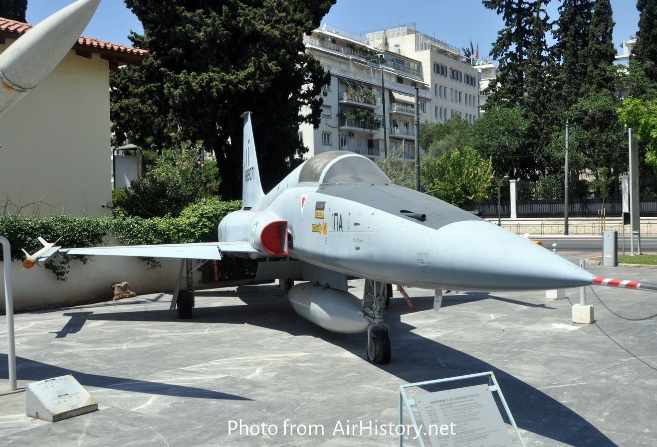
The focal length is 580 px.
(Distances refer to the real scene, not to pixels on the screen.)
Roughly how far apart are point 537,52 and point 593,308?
155ft

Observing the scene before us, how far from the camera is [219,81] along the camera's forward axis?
900 inches

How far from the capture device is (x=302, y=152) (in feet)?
88.7

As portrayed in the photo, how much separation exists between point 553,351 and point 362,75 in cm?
5920

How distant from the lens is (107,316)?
1358 cm

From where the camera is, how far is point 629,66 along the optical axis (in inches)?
1909

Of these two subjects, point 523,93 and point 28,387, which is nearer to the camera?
point 28,387

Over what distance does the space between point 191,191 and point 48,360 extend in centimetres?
1314

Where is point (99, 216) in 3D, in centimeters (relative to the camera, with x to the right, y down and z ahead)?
(-806, -26, 2078)

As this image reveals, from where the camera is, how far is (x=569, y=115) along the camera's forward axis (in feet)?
159

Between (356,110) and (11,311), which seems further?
(356,110)

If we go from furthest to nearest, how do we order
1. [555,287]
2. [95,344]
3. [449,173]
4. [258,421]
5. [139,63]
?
1. [449,173]
2. [139,63]
3. [95,344]
4. [258,421]
5. [555,287]

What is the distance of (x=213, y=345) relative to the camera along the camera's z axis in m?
10.3

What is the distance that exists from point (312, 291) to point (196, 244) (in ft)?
12.9

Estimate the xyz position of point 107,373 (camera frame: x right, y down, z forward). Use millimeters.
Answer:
(-3165, 2159, 8438)

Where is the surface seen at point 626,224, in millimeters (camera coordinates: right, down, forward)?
(21757, 74, 42159)

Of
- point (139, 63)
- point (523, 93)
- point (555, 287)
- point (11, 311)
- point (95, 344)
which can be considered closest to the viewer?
point (555, 287)

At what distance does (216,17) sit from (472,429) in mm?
21735

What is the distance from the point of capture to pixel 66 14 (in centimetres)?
635

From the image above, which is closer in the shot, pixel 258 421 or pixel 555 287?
pixel 555 287

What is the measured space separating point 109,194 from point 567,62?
4330 centimetres

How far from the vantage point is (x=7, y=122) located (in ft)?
59.7

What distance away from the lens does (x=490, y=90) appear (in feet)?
193
